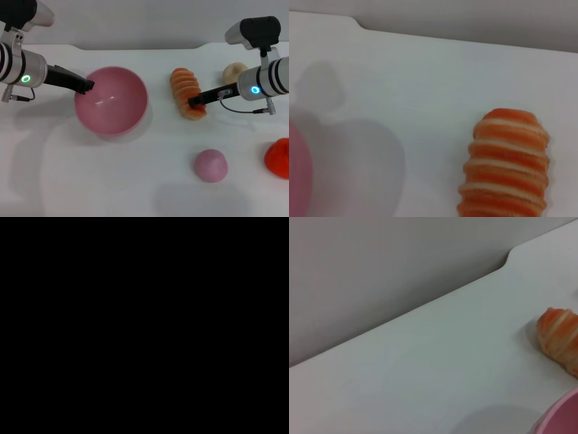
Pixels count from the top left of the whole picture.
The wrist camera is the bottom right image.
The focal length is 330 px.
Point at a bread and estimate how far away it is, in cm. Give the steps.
Position in the image: (574, 343)
Opposite edges: (569, 310), (569, 373)
Size in pixels = 373 − 310 = 63 px
Actual size ≈ 6.8 cm
Distance = focal length × actual size ÷ size in pixels = 330 × 6.8 ÷ 63 = 35.6 cm
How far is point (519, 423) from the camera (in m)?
0.31
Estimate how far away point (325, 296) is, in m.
0.33
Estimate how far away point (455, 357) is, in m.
0.35
